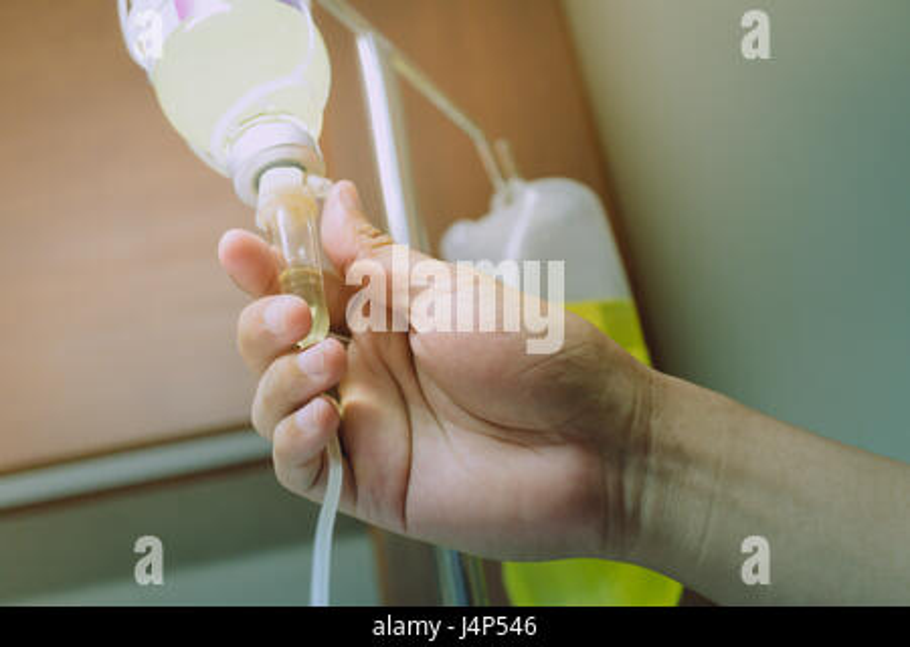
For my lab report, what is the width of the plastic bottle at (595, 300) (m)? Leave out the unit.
0.107

